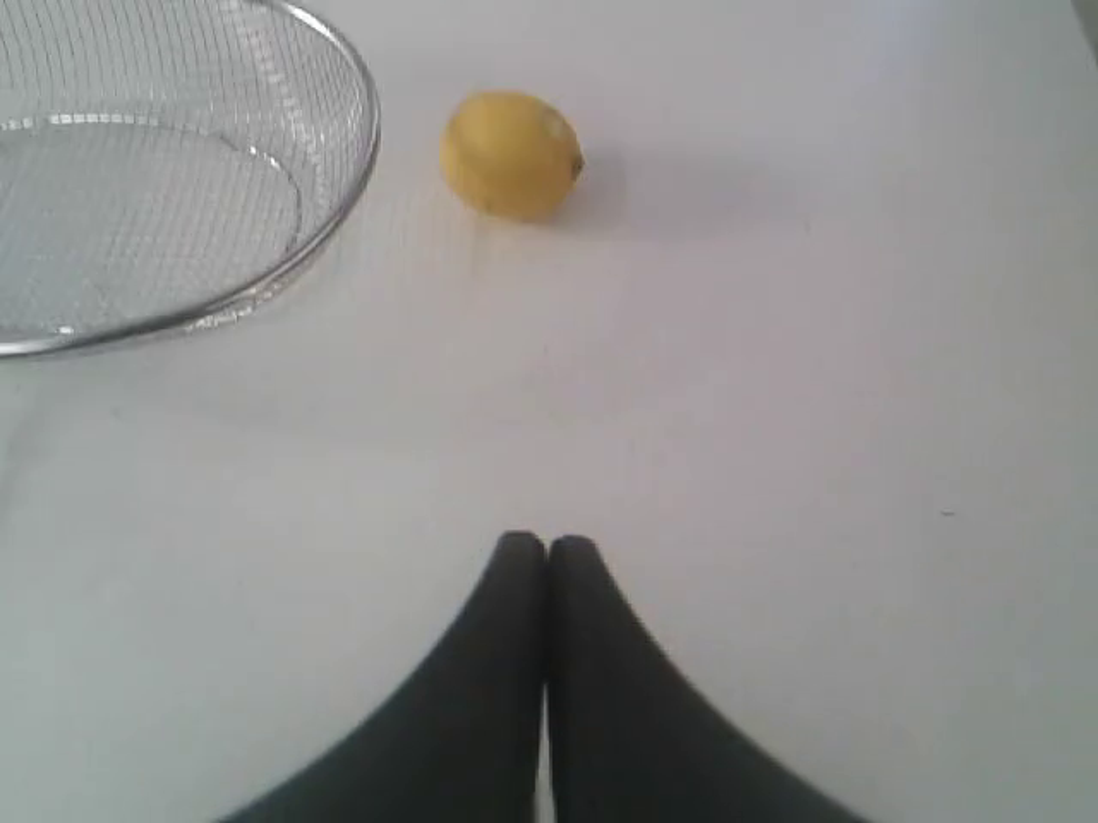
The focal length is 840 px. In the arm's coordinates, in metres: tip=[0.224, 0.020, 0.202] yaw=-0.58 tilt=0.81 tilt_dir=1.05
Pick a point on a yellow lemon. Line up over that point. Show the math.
Yellow lemon: pixel (508, 155)
Spot straight below the gripper: (564, 715)
Offset right in the picture ~ -0.026 m
Offset up in the picture ~ 0.231 m
Picture right, in the arm's axes = (cos(yaw), sin(yaw)) = (cos(-0.58), sin(-0.58)) = (0.836, -0.548)
Picture up, in the arm's axes = (-sin(yaw), cos(yaw)) = (0.548, 0.836)
Move = offset right * picture right + offset up * picture up = -0.026 * (0.836, -0.548) + 0.231 * (0.548, 0.836) = (0.105, 0.207) m
Goal = tip + move = (0.224, 0.020) + (0.105, 0.207) = (0.329, 0.227) m
Length of the move = sqrt(0.105**2 + 0.207**2) = 0.232 m
Already lined up (within 0.02 m)? 0.232 >= 0.02, so no
